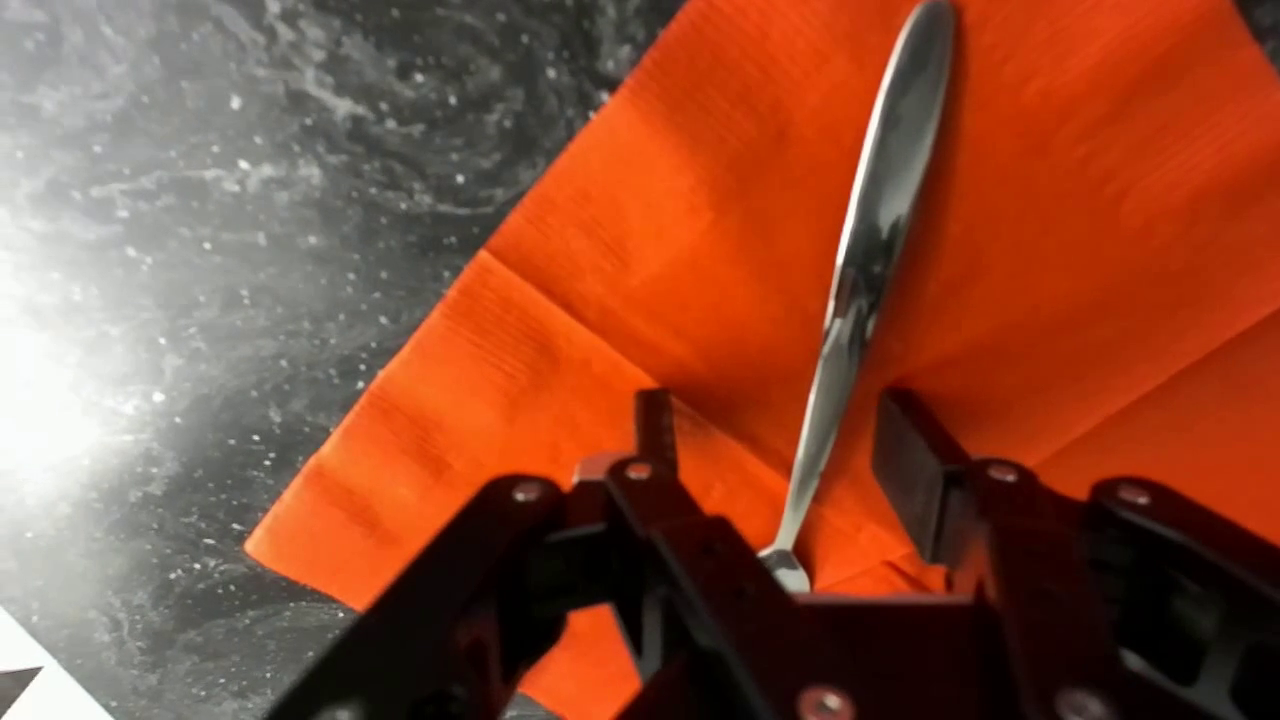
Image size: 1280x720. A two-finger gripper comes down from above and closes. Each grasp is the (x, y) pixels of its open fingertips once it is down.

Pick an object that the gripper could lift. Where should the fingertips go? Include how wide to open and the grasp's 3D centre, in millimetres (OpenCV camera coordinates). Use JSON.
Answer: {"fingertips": [[756, 380], [896, 392]], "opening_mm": 31, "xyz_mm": [40, 5, 164]}

